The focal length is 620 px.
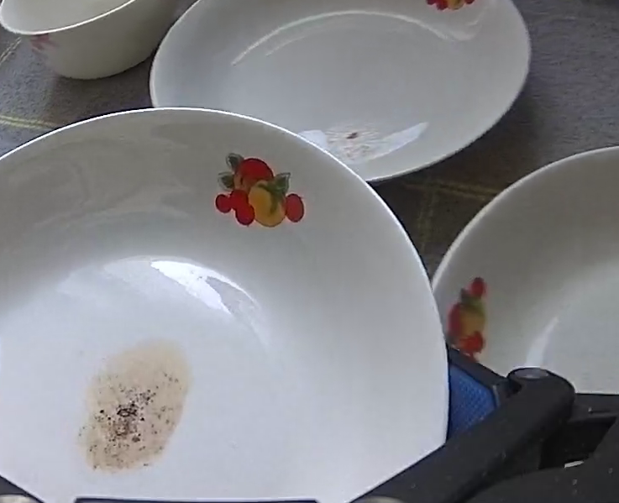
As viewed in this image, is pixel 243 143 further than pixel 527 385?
Yes

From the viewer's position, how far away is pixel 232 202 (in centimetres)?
16.6

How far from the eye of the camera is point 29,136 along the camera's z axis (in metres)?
0.33

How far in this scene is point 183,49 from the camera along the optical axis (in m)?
0.31

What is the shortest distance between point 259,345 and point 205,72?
7.77 inches

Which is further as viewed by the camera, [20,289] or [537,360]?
[537,360]

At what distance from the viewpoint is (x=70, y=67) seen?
1.052 ft

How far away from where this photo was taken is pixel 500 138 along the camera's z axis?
0.898 ft

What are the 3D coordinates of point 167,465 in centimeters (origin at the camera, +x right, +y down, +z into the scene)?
(-3.2, 5.2, 14.3)

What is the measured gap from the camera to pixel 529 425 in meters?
0.08

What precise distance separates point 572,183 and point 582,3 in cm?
16.6

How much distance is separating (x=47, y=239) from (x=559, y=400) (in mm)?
148

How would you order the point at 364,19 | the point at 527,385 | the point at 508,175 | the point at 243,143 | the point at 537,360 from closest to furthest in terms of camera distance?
1. the point at 527,385
2. the point at 243,143
3. the point at 537,360
4. the point at 508,175
5. the point at 364,19

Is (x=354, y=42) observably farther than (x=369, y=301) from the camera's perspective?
Yes

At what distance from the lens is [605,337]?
0.21 metres

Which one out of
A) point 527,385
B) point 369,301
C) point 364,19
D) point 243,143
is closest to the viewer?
point 527,385

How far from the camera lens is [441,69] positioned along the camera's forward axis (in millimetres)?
298

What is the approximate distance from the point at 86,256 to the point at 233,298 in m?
0.05

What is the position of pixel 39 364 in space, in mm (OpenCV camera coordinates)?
(-74, 33, 162)

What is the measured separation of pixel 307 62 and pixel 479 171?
113 millimetres

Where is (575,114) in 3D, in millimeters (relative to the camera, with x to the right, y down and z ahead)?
(129, -61, 275)

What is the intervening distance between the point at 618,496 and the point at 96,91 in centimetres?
34.2

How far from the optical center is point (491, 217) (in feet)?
0.70
